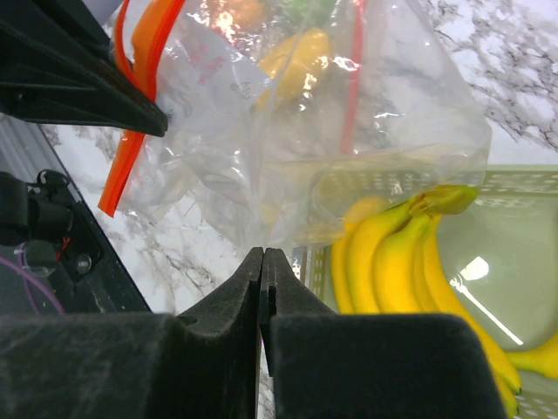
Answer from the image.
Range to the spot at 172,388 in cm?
About 3.1 centimeters.
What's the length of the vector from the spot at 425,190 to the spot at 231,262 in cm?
My estimate is 25.9 centimeters.
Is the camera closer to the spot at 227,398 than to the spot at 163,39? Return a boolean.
True
